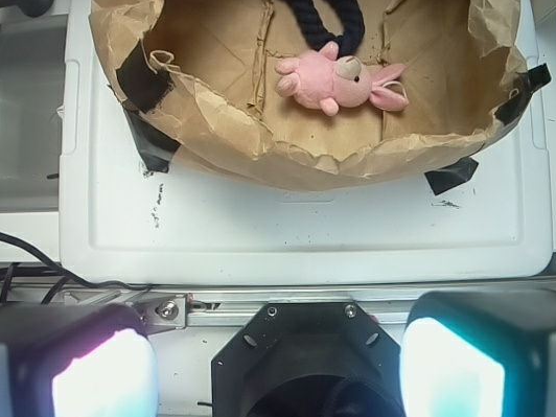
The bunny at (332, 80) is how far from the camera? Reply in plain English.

That's 260 mm.

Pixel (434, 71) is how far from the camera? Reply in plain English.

That's 290 mm.

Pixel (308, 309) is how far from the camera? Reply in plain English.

That's 264 mm.

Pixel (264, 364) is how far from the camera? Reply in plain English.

That's 240 mm.

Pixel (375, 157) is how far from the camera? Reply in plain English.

That's 156 mm.

